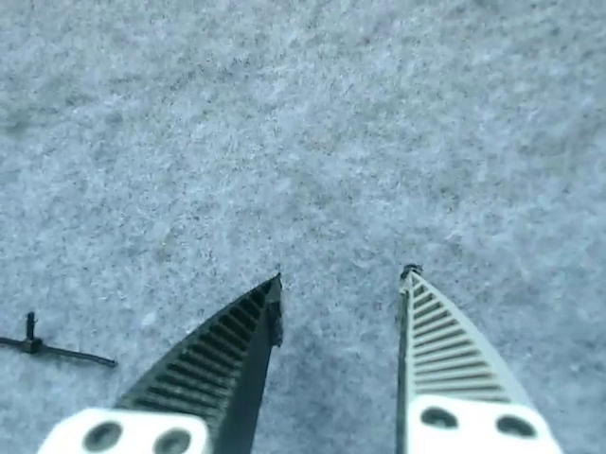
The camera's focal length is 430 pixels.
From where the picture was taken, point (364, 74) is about 5.6 in away.
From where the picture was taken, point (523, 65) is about 5.2 in away.
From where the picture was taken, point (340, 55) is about 5.8 in away.
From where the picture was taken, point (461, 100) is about 5.3 in away.
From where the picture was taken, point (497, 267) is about 4.8 in away.
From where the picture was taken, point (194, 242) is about 5.7 in away.
